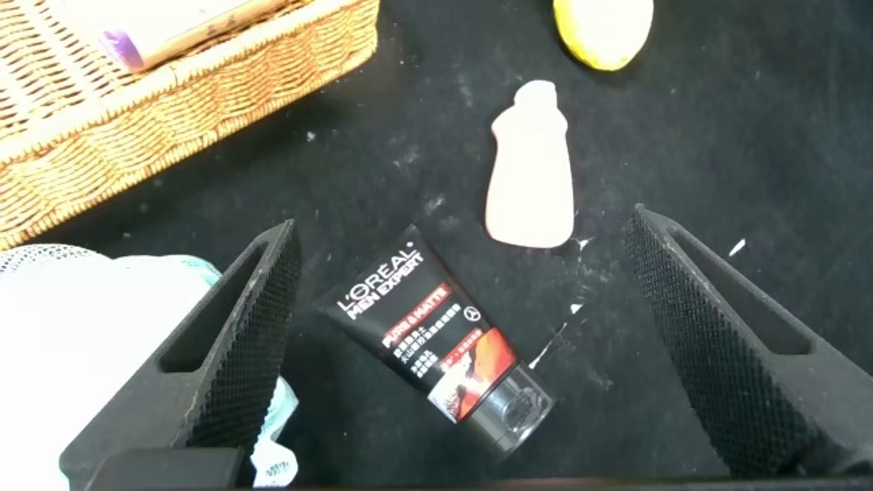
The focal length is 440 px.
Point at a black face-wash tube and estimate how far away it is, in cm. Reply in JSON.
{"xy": [404, 308], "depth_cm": 23.8}
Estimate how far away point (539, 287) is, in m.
0.281
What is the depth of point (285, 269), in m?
0.110
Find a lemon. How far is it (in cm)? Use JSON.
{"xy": [604, 26], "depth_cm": 31.0}
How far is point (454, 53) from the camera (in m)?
0.322
